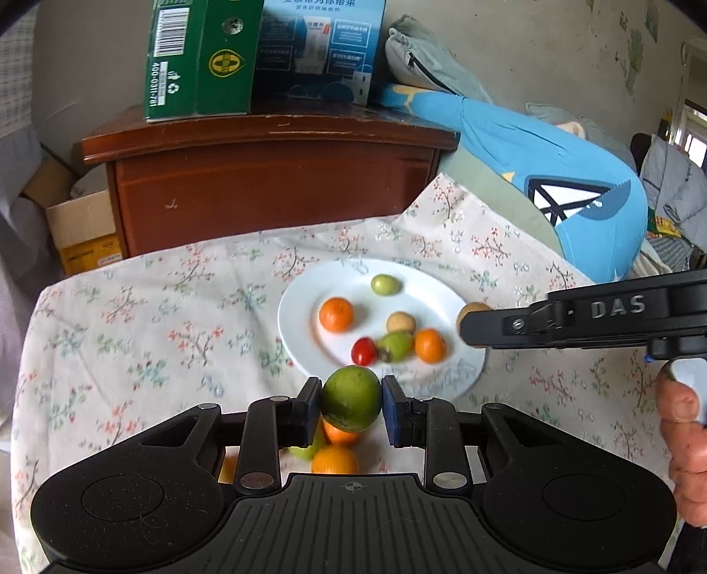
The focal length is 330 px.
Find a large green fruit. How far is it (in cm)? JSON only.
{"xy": [352, 395], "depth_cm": 13.6}
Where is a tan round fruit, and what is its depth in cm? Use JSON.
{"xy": [398, 321], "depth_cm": 30.0}
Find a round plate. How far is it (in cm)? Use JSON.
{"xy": [317, 351], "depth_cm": 27.7}
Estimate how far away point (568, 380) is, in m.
0.302
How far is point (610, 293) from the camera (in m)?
0.088
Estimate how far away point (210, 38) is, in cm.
21.5
